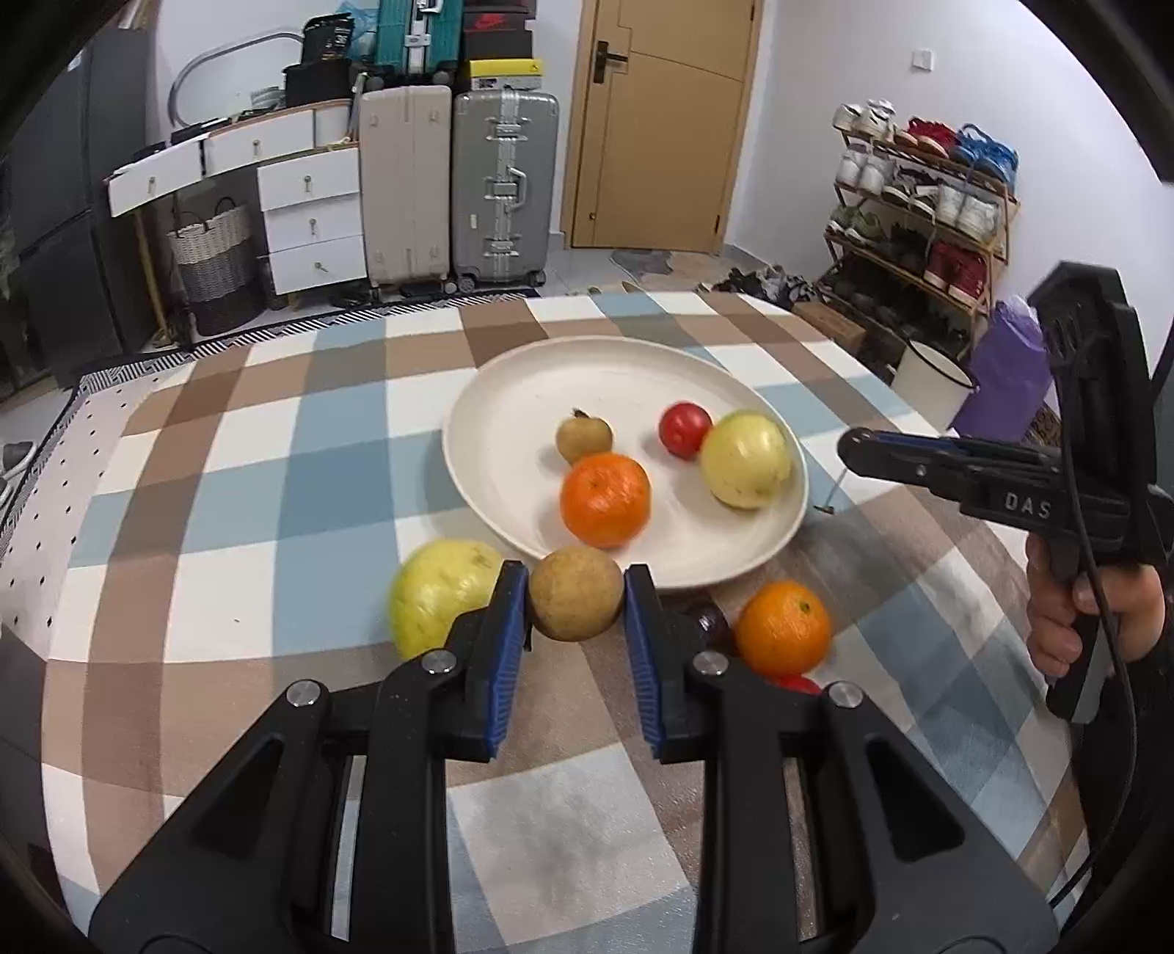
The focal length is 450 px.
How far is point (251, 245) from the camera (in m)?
1.18
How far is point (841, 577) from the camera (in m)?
0.21
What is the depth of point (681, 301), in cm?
45.1
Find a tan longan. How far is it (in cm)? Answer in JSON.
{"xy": [577, 593], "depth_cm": 10.4}
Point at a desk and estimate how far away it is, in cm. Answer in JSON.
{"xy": [243, 470], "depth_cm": 21.9}
